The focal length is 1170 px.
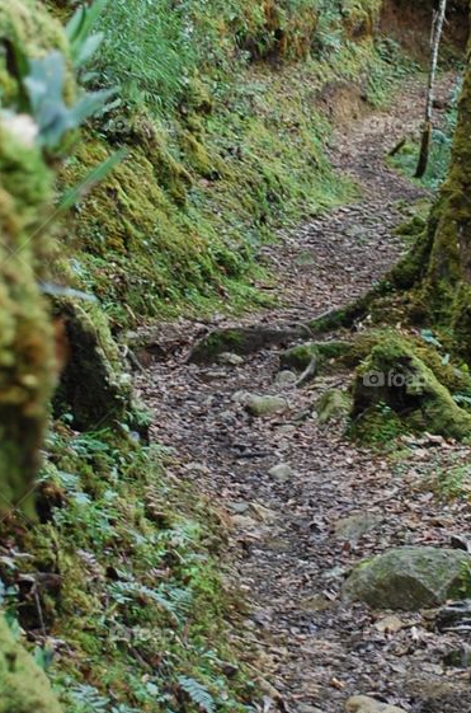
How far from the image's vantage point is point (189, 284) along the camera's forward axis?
974 centimetres

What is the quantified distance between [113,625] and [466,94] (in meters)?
5.74

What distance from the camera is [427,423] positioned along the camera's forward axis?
6929 millimetres

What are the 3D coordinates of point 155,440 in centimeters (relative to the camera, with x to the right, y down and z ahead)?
(-43, 45, 637)

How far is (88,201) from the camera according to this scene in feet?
28.2

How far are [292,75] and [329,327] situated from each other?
8.40 metres

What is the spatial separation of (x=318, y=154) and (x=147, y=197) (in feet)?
20.4

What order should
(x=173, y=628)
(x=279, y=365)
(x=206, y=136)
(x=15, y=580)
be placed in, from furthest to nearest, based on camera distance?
(x=206, y=136) > (x=279, y=365) > (x=173, y=628) > (x=15, y=580)

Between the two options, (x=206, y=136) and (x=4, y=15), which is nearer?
(x=4, y=15)

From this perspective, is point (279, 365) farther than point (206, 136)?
No

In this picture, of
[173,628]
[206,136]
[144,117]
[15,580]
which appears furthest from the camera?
[206,136]

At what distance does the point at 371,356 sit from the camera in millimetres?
7221

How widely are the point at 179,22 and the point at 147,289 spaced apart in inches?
176

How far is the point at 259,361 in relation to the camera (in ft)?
28.5

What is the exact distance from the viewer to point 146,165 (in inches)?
396

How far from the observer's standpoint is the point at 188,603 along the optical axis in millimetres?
4306

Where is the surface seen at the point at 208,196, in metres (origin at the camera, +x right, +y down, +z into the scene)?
(-0.26, -1.58, 11.48)

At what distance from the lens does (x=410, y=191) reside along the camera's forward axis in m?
16.3

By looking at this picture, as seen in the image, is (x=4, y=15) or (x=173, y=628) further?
(x=173, y=628)

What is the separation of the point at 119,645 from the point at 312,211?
1069 cm

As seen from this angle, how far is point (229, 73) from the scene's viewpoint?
14.3 m

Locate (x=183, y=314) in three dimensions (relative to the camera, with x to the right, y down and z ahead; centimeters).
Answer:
(-41, -34, 930)

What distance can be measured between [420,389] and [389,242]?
20.9 ft
